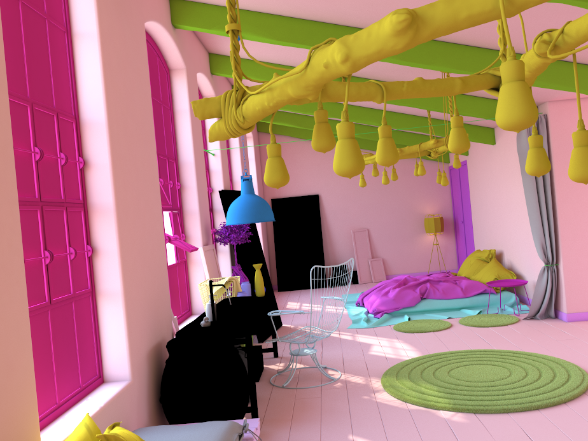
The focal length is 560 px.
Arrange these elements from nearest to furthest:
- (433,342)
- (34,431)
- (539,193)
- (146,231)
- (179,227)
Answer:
(34,431), (146,231), (179,227), (433,342), (539,193)

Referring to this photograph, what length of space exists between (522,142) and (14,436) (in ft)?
22.7

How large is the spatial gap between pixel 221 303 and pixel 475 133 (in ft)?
20.6

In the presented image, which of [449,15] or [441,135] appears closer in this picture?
[449,15]

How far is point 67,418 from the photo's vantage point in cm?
320

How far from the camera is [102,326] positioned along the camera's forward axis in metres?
3.90

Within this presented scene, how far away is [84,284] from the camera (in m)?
3.77

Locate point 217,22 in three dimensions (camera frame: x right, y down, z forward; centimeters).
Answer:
(-79, -207, 591)

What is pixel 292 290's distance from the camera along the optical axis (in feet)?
43.3

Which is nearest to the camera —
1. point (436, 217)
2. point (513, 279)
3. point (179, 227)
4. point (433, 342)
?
point (179, 227)

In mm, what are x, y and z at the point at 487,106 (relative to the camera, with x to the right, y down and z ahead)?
(2674, -1577, 7753)

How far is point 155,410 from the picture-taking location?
431 centimetres

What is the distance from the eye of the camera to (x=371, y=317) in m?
9.02

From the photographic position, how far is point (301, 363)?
21.8ft

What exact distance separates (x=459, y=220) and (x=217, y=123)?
37.0ft

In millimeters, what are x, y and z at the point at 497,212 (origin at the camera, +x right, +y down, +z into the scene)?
(3622, -147, 9946)

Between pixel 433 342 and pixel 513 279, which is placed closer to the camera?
pixel 433 342

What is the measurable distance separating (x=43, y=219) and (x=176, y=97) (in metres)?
3.48

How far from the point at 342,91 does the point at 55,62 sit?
221 centimetres

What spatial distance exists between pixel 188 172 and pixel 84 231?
2.72 metres

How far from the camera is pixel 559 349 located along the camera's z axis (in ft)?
20.2

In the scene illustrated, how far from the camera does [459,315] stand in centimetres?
847

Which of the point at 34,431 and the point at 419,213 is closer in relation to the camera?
the point at 34,431
